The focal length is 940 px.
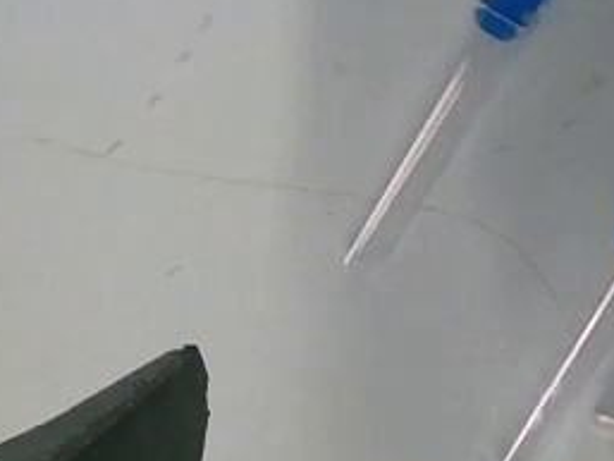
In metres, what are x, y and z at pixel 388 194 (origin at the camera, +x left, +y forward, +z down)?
(-0.021, 0.233, -0.009)

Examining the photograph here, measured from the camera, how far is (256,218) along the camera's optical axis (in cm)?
25.1

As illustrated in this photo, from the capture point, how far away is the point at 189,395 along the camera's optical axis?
0.143m

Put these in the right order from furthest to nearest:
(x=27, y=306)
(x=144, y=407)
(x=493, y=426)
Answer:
1. (x=27, y=306)
2. (x=493, y=426)
3. (x=144, y=407)

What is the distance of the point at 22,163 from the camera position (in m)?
0.282

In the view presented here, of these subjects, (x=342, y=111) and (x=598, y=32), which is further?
(x=342, y=111)

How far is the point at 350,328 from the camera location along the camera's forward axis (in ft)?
0.803

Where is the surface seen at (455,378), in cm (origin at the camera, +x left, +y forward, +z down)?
(-3.8, 23.4, 3.8)

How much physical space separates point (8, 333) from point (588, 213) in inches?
7.13

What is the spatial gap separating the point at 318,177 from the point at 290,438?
0.242 feet

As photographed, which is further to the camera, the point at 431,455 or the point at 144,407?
the point at 431,455

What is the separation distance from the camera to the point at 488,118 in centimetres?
21.7

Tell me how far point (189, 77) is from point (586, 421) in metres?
0.134

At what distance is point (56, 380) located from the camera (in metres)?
0.294

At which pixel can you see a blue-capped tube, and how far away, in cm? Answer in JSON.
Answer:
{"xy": [596, 326], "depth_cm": 21.5}

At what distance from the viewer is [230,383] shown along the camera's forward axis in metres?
0.265

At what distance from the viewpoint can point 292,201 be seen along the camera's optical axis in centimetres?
24.5
